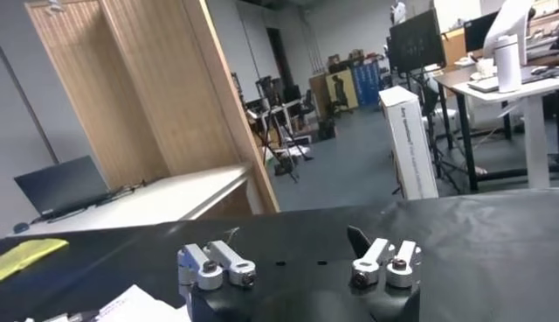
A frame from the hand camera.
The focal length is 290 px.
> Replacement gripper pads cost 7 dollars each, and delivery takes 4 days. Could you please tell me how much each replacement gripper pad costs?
Each replacement gripper pad costs 7 dollars.
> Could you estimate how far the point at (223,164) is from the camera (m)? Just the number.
1.74
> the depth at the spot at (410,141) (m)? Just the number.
1.08
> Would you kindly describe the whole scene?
This is a tilted view of an indoor workspace, with a black-covered surface and two pairs of metallic gripper parts in the foreground. A dark screen rests on a white surface beside wooden panels on the left. Further back there are desks, monitors, a tall white carton and assorted equipment.
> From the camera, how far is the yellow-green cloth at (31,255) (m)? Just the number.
0.91
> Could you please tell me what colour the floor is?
Bluish grey
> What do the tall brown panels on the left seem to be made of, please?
Wood or wood-effect board
